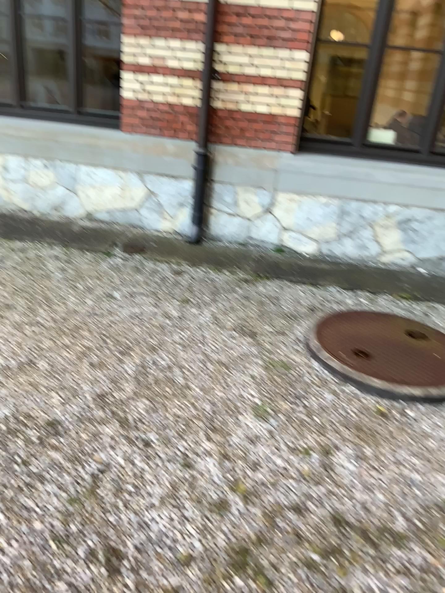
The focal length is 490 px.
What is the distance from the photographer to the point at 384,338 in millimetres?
2957

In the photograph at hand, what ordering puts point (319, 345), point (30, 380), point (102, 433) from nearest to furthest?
point (102, 433) < point (30, 380) < point (319, 345)

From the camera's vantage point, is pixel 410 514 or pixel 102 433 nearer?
pixel 410 514

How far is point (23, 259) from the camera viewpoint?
3.80 m

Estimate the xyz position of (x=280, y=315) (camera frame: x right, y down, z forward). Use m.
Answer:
(0.40, 0.17, 3.30)

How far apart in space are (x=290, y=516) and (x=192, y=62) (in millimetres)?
3601

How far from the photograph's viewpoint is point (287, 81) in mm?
4051

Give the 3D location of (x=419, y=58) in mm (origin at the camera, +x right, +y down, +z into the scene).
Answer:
(1649, -1935, 4078)

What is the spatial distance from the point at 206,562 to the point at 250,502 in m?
0.29

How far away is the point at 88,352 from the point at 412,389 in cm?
173

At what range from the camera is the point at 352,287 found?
389 cm

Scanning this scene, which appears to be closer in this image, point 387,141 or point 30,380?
point 30,380

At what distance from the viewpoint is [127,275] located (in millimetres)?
3723

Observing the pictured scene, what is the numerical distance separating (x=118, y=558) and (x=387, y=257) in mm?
3527

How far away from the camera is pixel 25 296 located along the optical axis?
10.6 feet

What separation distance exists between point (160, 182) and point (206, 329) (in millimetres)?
1928

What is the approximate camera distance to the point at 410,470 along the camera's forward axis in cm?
204

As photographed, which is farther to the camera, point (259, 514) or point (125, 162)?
point (125, 162)

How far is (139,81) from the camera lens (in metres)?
4.25

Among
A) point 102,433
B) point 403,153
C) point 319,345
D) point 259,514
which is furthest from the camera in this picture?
point 403,153

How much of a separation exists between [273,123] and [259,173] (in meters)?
0.44

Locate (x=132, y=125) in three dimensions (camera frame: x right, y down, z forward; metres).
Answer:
(-0.81, -1.48, 4.40)

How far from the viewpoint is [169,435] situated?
2.11 meters
